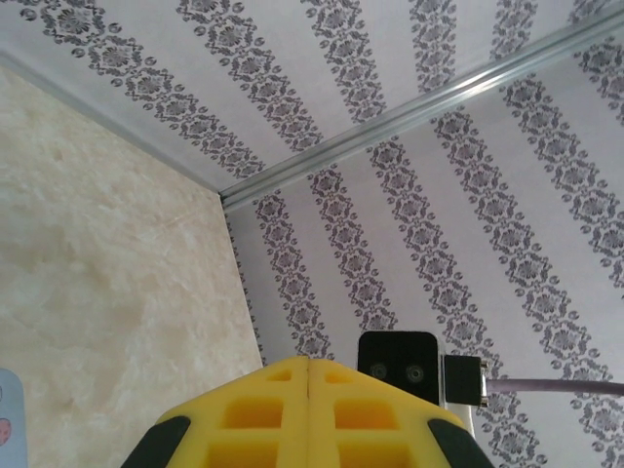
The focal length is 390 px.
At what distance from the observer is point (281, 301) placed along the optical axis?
2.527 feet

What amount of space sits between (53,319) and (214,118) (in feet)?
1.333

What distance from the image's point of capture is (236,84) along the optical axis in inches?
22.75

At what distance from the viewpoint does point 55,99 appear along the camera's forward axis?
1.450ft

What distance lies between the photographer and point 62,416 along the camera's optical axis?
309 mm

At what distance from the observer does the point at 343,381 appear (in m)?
0.078

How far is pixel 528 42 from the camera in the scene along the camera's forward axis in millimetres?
691

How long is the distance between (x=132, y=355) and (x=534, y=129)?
28.97 inches

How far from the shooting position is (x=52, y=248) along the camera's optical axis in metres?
0.362

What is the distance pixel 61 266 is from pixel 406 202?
0.574m

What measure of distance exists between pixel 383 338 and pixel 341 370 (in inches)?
4.85

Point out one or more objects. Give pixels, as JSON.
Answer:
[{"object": "tin", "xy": [5, 419]}]

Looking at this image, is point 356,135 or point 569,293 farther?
point 356,135

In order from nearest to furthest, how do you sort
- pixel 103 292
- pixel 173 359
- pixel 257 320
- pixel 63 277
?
pixel 63 277 → pixel 103 292 → pixel 173 359 → pixel 257 320

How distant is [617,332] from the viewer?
0.582 meters

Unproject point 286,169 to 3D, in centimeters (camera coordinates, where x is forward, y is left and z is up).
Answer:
(81.4, 4.1, 14.4)

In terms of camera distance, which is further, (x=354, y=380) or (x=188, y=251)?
(x=188, y=251)

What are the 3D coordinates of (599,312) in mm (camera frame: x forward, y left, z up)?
(595, -461, -118)
